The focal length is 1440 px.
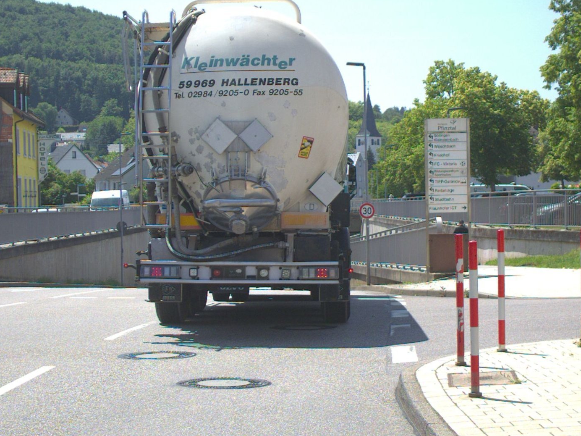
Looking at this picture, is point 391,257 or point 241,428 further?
point 391,257

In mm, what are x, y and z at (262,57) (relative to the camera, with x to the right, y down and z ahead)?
(-315, -1772, 16041)

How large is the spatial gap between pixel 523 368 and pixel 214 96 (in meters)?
5.61

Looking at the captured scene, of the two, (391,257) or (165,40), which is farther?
(391,257)

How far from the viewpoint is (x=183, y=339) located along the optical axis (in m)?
16.6

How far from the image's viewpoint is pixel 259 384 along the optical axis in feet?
40.0

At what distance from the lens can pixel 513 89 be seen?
6620cm

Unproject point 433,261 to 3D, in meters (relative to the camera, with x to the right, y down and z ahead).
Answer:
(3.77, 1.13, 38.04)

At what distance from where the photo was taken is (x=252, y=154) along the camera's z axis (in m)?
16.0

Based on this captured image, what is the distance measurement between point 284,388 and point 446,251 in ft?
69.4

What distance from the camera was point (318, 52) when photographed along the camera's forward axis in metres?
16.2

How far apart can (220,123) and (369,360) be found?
3392mm

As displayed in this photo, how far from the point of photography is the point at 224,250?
16.1 metres

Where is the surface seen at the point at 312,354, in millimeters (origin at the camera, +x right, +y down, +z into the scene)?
(222, 1400, 14834)

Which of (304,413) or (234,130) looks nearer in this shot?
(304,413)

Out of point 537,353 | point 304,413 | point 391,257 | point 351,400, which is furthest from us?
point 391,257

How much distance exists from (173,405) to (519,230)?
1589 inches

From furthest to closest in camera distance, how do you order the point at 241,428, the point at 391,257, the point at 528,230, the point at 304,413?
the point at 391,257, the point at 528,230, the point at 304,413, the point at 241,428

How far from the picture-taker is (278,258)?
16652 mm

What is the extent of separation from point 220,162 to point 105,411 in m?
5.79

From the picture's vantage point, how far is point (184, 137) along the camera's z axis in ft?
53.1

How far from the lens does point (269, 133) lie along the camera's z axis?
625 inches

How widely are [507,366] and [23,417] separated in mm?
4107
